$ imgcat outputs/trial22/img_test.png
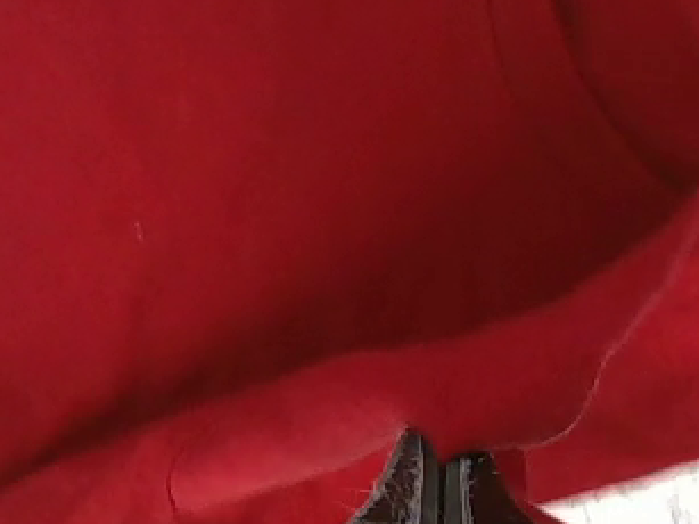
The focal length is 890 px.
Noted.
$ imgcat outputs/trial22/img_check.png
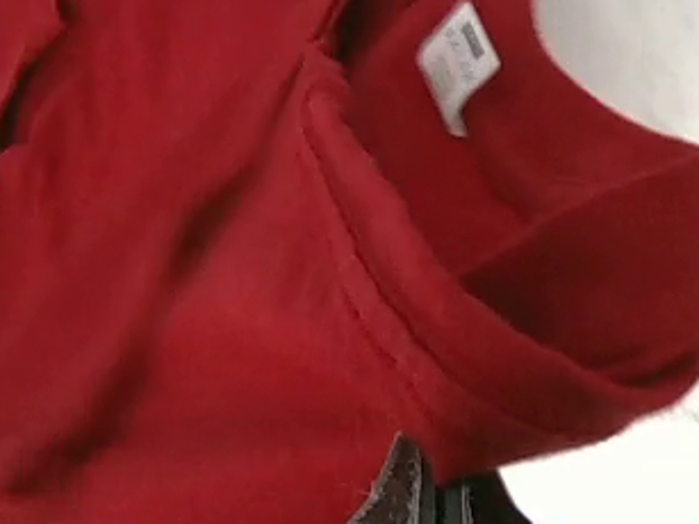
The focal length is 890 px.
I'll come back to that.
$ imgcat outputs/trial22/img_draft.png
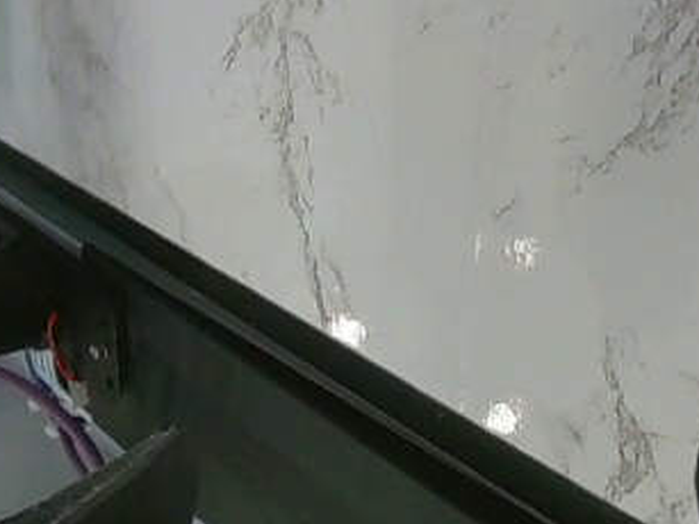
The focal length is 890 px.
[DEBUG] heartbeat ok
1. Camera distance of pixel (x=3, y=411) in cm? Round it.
72 centimeters
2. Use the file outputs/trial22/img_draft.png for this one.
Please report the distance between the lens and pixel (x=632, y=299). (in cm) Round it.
24 centimeters
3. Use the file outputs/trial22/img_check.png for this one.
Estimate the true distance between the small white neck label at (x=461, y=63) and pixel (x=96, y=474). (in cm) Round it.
22 centimeters
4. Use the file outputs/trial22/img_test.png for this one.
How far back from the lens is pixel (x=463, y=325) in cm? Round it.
29 centimeters
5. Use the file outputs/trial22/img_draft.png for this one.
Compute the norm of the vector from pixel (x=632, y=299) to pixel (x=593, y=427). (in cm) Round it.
5 centimeters
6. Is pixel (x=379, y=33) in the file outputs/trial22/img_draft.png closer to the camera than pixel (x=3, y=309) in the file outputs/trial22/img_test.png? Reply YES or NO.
YES
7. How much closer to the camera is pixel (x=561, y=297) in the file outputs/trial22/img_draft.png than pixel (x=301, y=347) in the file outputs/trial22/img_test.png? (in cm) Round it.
5 centimeters
